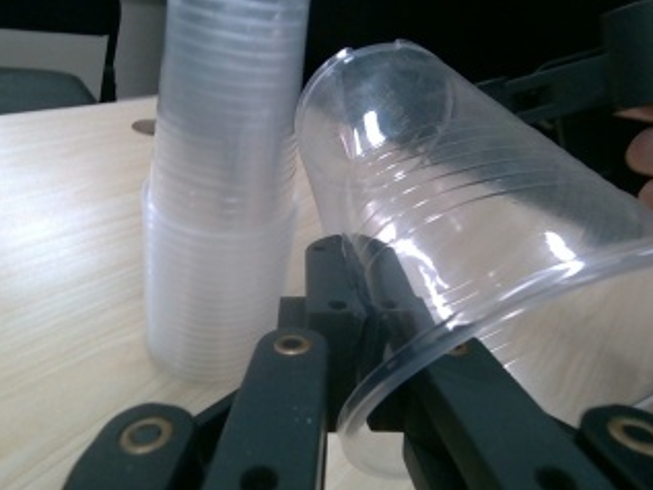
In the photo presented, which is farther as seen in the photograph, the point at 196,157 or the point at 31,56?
the point at 31,56

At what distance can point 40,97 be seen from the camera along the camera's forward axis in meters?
1.124

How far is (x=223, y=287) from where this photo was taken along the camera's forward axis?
0.196 metres

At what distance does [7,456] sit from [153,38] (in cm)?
165.7

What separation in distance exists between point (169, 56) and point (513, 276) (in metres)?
0.141

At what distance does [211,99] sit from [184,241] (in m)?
0.059

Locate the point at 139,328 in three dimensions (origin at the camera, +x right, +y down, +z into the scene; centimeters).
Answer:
(-10.6, 4.7, 24.6)

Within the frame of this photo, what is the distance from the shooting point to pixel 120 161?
40.2cm

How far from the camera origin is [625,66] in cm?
10.9

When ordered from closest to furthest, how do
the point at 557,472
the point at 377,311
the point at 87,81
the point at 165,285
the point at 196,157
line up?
the point at 557,472 < the point at 377,311 < the point at 196,157 < the point at 165,285 < the point at 87,81

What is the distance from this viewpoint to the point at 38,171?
359mm

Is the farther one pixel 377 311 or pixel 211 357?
pixel 211 357

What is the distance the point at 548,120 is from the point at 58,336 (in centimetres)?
25.7

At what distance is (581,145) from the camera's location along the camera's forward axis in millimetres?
191

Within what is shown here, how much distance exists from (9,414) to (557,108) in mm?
267

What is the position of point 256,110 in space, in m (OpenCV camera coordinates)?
(-0.026, -0.050, 0.163)

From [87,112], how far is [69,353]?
0.355m

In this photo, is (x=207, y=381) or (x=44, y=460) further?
(x=207, y=381)

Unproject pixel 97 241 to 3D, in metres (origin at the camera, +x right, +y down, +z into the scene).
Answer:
(-0.158, -0.002, 0.300)

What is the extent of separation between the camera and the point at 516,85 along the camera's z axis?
183 mm

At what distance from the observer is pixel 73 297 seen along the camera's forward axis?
0.831ft

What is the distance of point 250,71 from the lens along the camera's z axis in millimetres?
156

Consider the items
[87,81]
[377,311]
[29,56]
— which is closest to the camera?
[377,311]
